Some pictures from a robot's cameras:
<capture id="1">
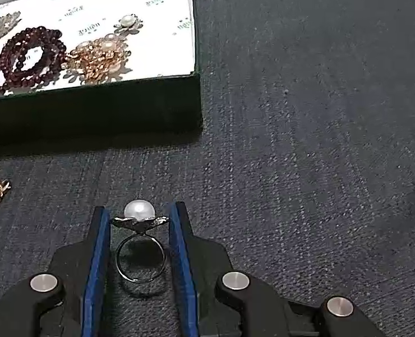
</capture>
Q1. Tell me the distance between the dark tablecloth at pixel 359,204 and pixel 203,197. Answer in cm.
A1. 7.1 cm

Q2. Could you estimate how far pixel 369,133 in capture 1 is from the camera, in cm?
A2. 16.7 cm

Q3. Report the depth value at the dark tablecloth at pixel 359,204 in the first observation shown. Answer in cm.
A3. 14.4 cm

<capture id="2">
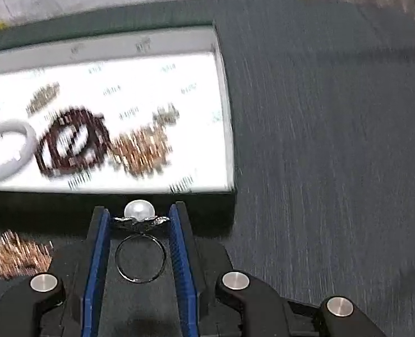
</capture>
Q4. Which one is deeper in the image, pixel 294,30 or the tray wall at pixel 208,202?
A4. Pixel 294,30

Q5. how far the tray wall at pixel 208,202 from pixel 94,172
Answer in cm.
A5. 9.7 cm

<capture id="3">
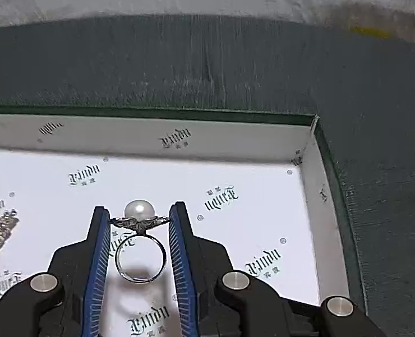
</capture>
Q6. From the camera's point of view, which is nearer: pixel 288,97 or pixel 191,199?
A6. Pixel 191,199

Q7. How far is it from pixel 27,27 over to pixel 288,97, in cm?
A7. 30.3 cm

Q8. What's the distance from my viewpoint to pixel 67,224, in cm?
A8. 16.8 cm

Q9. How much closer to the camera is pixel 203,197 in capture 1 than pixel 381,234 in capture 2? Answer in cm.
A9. 4.6 cm

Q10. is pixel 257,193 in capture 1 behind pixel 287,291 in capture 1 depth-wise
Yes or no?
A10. Yes

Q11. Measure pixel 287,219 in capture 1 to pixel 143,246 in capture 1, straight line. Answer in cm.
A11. 6.1 cm

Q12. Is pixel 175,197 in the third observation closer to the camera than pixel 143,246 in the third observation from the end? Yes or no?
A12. No

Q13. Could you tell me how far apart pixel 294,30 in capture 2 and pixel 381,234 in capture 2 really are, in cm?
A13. 27.6 cm

